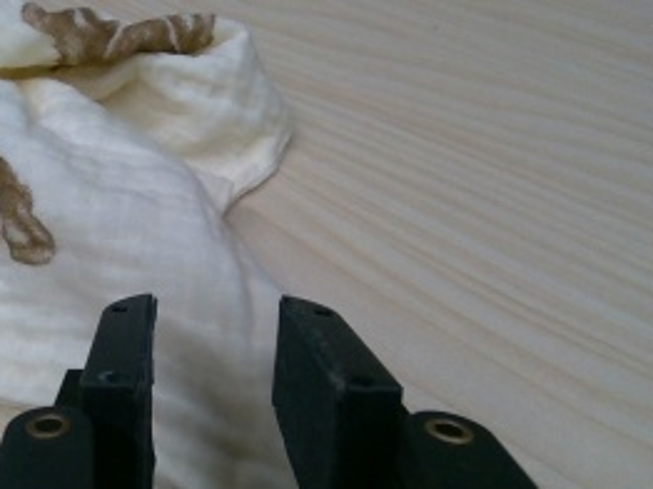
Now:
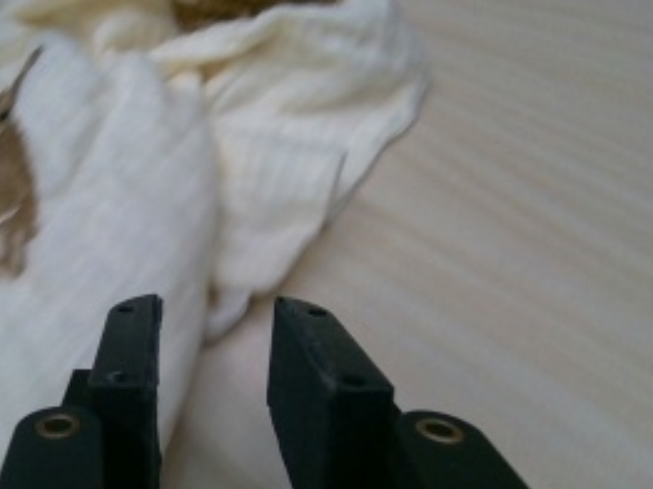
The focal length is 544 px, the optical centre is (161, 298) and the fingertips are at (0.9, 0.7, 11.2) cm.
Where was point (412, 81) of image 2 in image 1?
[271, 132]
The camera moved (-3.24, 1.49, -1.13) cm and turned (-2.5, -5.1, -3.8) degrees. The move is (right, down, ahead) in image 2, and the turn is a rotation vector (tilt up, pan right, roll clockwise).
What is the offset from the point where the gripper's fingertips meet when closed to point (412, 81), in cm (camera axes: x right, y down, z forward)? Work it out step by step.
In image 1: (271, 132)
Lens distortion: small
Without the rotation = (271, 132) rotated by (2.5, 5.1, 3.8) degrees = (337, 111)
Shift in x = 337 - 412 = -75 px
Pixels from centre = 337 - 161 = 176 px
Depth = (focal length × move right - pixels from centre × move ahead) / shift = (544 × (-3.24) - 176 × (-1.13)) / (-75) = (-1762.56 - (-198.88)) / (-75) = -1563.68 / (-75) = 20.8 cm
Right of the camera = (x - centre x) × depth / focal length = (412 - 161) × 20.8 / 544 = 9.6 cm
Down from the camera = (y - centre y) × depth / focal length = (81 - 298) × 20.8 / 544 = -8.3 cm
From the fingertips = (right, down, depth) - fingertips = (9.6, -8.3, 20.8) - (0.9, 0.7, 11.2) = (8.7, -9.0, 9.6) cm
Would closing now pinch that exact spot? no
